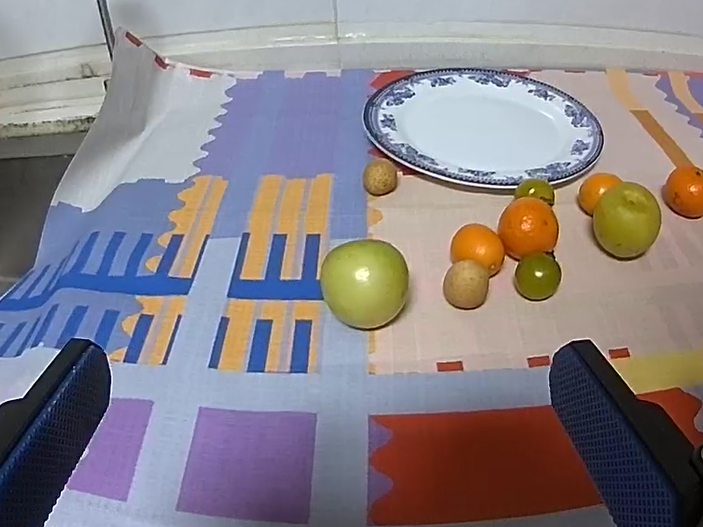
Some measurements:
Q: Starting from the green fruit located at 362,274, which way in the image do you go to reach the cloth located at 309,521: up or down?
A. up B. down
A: B
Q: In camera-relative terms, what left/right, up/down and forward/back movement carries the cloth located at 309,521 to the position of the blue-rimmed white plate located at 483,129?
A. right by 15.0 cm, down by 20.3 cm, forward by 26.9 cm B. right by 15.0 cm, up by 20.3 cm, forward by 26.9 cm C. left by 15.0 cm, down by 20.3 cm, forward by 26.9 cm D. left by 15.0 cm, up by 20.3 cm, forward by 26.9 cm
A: B
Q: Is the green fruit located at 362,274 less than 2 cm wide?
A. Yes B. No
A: B
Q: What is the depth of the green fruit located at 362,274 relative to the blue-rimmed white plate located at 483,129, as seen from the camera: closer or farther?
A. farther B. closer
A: B
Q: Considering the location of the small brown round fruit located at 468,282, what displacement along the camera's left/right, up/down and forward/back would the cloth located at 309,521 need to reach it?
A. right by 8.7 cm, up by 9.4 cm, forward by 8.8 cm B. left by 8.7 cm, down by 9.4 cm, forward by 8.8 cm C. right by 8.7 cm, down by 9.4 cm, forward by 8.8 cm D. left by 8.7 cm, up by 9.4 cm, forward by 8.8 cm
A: A
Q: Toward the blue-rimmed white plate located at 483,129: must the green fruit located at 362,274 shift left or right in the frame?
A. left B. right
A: B
